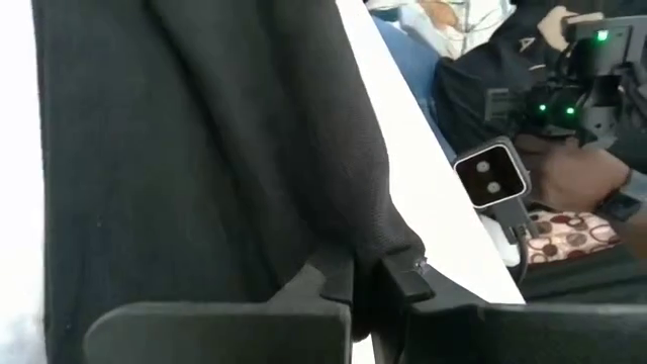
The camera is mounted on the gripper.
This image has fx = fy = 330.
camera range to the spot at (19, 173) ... 0.10m
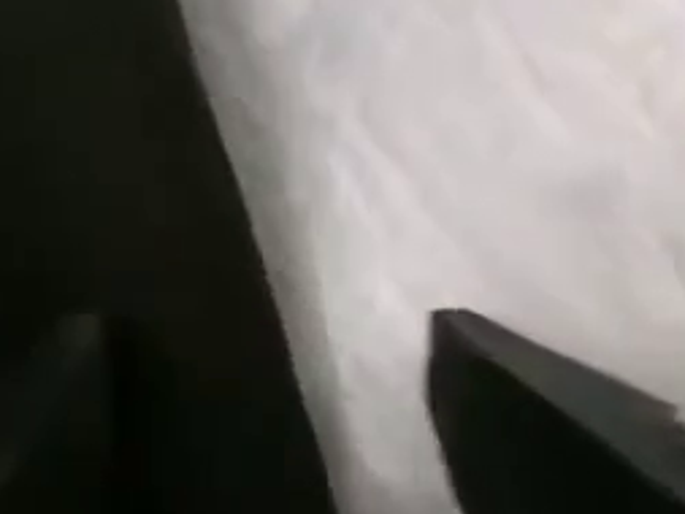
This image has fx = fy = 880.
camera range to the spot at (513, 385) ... 0.09m
